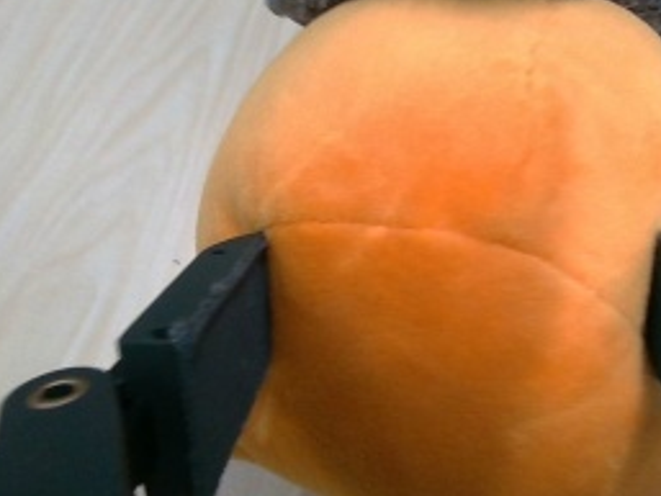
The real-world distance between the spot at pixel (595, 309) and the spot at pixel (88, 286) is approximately 18 cm.
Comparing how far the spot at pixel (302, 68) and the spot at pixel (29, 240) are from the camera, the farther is the spot at pixel (29, 240).
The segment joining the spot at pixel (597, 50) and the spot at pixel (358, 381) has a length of 7 cm.
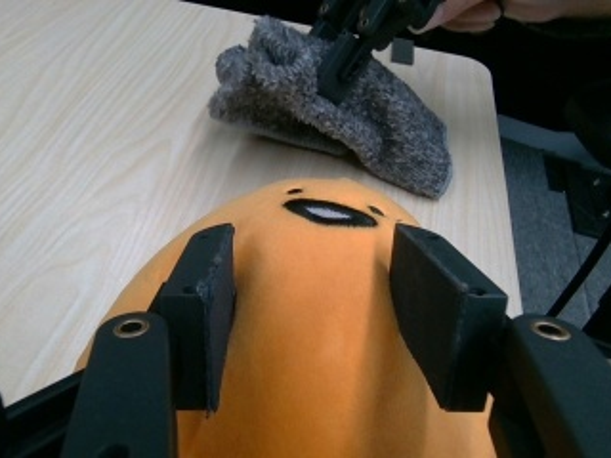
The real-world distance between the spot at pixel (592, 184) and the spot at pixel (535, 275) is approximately 45 cm.
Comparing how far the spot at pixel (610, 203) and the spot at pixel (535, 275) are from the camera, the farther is the spot at pixel (610, 203).
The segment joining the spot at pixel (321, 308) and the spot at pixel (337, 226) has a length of 3 cm.
